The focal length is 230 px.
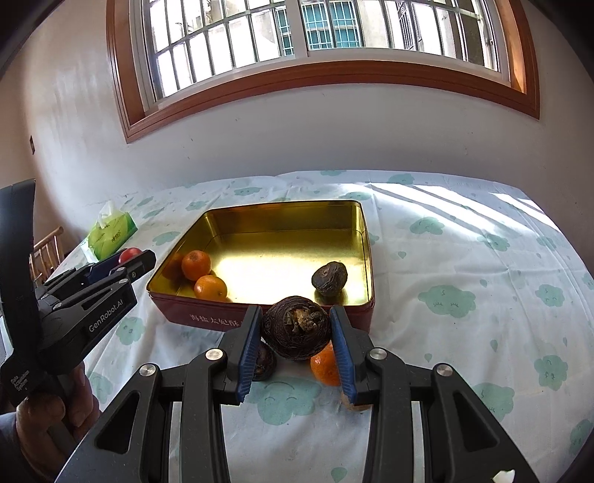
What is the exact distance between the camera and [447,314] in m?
0.190

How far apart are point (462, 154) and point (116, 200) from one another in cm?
153.8

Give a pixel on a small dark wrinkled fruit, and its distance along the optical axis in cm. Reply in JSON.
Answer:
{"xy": [329, 278], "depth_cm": 22.3}

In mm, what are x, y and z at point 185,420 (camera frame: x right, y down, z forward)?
(-31, 46, 45)

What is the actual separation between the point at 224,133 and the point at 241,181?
232 millimetres

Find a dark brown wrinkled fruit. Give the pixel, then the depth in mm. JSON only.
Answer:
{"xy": [295, 326], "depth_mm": 106}

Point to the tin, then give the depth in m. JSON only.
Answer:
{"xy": [365, 238], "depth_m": 0.234}

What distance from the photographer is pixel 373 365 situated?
2.84 inches

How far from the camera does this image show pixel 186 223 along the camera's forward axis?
0.427 meters

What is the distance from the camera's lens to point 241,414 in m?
0.150

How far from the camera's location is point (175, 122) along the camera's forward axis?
0.627 meters

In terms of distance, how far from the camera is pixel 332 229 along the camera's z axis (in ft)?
1.076

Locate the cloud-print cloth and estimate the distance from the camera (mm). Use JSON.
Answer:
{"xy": [482, 297], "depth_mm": 192}

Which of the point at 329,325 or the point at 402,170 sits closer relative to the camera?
the point at 329,325

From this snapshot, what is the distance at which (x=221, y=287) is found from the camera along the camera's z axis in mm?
236

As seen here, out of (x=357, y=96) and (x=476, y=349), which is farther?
(x=357, y=96)

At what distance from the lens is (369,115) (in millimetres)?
507

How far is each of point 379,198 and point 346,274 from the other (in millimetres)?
225

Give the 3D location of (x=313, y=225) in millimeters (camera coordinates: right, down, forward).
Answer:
(25, -40, 330)

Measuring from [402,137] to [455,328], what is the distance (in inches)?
21.06

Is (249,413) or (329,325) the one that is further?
(249,413)
